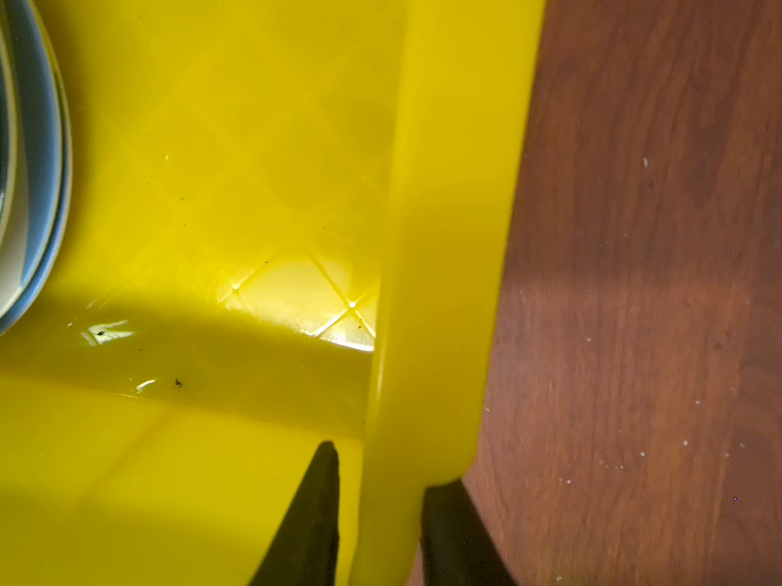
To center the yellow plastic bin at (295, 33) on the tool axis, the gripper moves 3 centimetres to the left and 8 centimetres up.
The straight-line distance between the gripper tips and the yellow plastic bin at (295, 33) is 14 centimetres.
